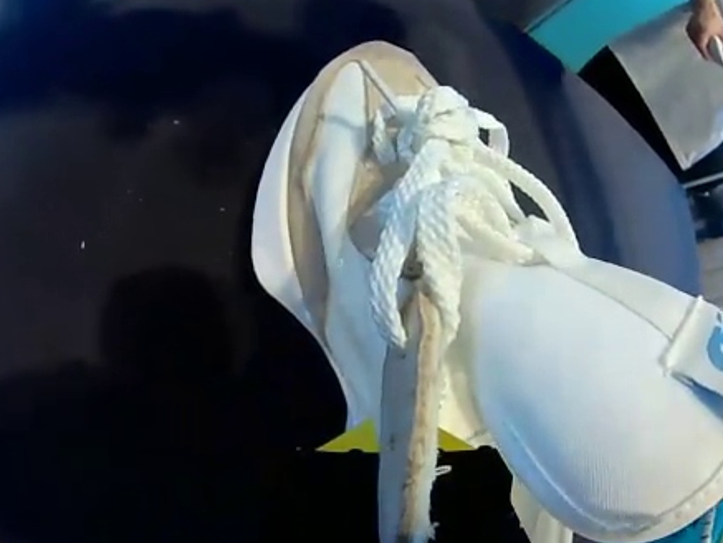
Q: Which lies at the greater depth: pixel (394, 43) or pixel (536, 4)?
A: pixel (536, 4)
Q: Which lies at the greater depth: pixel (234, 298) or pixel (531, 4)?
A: pixel (531, 4)
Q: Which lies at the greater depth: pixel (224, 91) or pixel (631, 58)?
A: pixel (631, 58)
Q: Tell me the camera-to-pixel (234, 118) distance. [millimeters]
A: ~188 mm
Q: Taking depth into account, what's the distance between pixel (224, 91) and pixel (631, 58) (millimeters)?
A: ~859 mm
